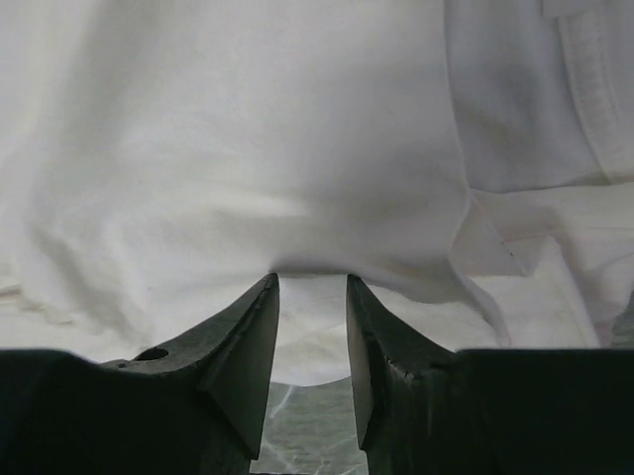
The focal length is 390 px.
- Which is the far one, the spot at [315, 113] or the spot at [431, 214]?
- The more distant is the spot at [431, 214].
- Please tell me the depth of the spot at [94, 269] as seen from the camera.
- 166 mm or so.
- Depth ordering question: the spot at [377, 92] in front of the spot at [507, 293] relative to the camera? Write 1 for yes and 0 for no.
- 1
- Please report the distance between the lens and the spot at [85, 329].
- It's roughly 184 mm from the lens.
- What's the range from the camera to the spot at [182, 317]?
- Maybe 182 mm.
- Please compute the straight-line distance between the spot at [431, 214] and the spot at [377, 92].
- Best guess: 50 mm.
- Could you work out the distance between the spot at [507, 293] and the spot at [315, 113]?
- Approximately 111 mm.
